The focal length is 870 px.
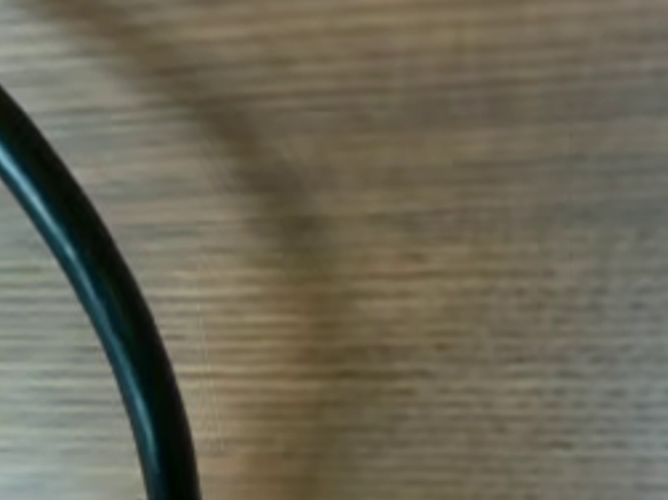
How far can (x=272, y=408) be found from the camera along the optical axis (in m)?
0.110

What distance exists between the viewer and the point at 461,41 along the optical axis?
92mm

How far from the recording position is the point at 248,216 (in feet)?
0.327

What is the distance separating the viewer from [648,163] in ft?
0.319

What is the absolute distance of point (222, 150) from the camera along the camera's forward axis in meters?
0.097

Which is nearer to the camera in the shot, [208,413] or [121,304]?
[121,304]

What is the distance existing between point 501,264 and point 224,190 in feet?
0.106

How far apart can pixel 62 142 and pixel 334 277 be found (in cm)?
3.5

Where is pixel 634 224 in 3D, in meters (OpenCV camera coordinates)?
(0.032, -0.003, 0.100)

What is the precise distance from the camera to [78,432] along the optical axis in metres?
0.112

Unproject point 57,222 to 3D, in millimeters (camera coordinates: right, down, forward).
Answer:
(-27, -3, 81)

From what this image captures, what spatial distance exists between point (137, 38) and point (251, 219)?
0.079 feet

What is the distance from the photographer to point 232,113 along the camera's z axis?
0.095 meters

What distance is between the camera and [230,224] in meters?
0.100

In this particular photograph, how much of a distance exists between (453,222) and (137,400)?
0.040 meters

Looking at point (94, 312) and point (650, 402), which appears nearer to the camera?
point (94, 312)

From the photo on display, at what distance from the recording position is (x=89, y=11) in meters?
0.091

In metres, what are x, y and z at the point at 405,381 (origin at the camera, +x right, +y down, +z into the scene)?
(0.008, 0.016, 0.108)

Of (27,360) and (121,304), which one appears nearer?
(121,304)
